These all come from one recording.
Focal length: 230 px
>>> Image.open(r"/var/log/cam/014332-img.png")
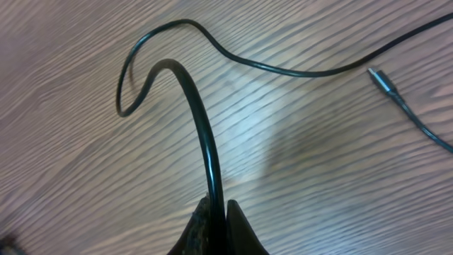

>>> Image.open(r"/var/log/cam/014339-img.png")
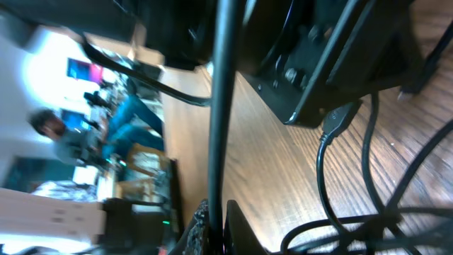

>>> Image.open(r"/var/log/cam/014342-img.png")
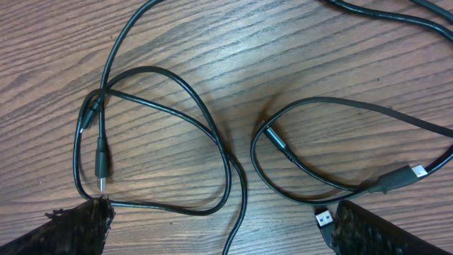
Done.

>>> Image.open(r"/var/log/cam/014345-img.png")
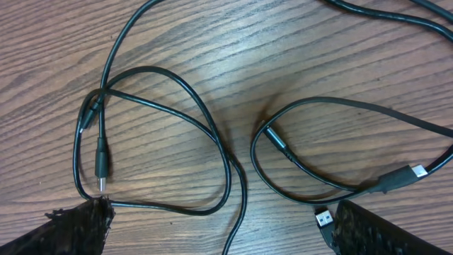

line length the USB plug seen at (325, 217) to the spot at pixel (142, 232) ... 178 millimetres
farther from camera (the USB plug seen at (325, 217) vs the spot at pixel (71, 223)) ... the USB plug seen at (325, 217)
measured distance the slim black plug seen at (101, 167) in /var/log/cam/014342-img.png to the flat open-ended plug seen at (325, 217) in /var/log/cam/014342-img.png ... 204 millimetres
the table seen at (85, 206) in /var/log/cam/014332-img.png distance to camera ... 297 millimetres
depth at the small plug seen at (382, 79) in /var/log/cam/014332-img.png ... 208 millimetres
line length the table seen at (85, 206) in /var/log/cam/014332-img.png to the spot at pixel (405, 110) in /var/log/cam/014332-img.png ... 376 millimetres
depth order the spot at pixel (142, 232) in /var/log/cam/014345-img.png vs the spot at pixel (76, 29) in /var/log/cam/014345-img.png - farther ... the spot at pixel (142, 232) in /var/log/cam/014345-img.png
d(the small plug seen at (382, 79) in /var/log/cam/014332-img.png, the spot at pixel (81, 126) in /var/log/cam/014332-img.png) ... 338 millimetres
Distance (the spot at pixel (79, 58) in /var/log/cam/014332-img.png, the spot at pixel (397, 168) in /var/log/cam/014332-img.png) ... 372 millimetres
